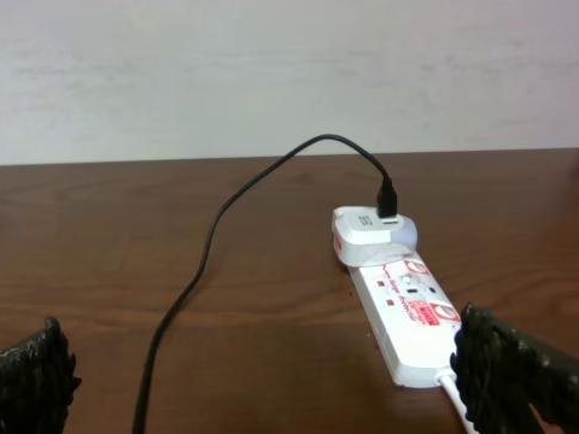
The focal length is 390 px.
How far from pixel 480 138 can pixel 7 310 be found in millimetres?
674

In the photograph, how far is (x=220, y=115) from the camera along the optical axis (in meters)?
0.58

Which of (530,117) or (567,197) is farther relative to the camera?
(530,117)

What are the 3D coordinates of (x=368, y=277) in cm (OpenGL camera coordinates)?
(6.6, -5.2, -34.1)

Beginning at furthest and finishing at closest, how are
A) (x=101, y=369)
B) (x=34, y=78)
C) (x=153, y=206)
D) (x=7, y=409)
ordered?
(x=34, y=78) > (x=153, y=206) > (x=101, y=369) > (x=7, y=409)

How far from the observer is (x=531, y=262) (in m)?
0.41

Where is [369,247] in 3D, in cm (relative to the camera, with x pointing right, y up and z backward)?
(6.8, -2.6, -34.3)

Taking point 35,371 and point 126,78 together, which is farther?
point 126,78

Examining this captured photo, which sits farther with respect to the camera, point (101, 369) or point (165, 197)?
point (165, 197)

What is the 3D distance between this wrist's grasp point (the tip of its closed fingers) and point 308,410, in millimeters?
190

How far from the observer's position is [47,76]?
1.700ft

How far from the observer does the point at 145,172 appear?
563 mm

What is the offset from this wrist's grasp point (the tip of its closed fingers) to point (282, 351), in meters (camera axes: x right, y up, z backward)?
(0.004, -0.068, -0.205)

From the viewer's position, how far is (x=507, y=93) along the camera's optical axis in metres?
0.62

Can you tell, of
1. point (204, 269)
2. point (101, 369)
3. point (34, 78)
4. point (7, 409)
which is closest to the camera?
point (7, 409)

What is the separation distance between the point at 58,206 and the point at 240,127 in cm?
27.9

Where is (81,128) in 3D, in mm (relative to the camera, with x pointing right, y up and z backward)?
(-313, 134, -560)

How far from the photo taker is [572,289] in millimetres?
376

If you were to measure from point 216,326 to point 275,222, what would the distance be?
166 mm

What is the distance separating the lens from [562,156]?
0.65m

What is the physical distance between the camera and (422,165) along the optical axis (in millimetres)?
604

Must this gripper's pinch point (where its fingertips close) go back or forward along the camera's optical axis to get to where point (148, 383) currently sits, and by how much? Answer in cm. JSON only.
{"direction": "forward", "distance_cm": 17.3}

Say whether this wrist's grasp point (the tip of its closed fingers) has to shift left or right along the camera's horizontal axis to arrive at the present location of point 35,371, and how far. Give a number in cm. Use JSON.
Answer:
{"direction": "left", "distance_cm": 4.3}

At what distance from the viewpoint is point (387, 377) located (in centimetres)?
28.4

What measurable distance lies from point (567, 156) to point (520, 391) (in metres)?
0.70

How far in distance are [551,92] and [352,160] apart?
31.7cm

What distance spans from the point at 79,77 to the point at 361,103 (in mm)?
410
